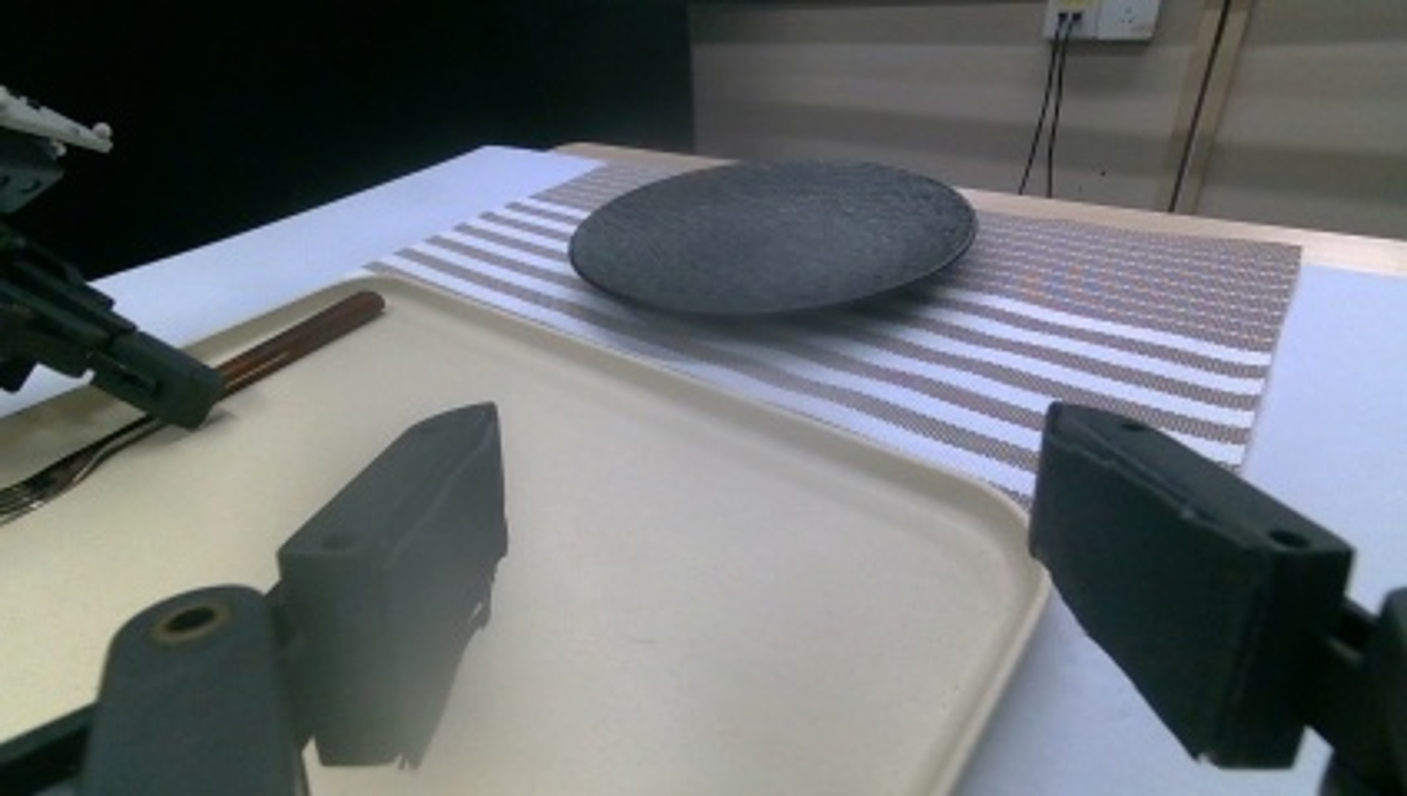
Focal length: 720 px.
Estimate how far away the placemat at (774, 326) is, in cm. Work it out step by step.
Real size ≈ 38.1 cm
Endpoints: (444, 286), (1261, 387)
Apparent size = √((1261 − 444)² + (387 − 286)²) = 823 px
Depth = focal length × real size ÷ apparent size = 720 × 38.1 ÷ 823 = 33.3 cm
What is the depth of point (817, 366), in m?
0.298
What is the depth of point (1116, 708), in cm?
16.3
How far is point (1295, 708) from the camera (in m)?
0.065
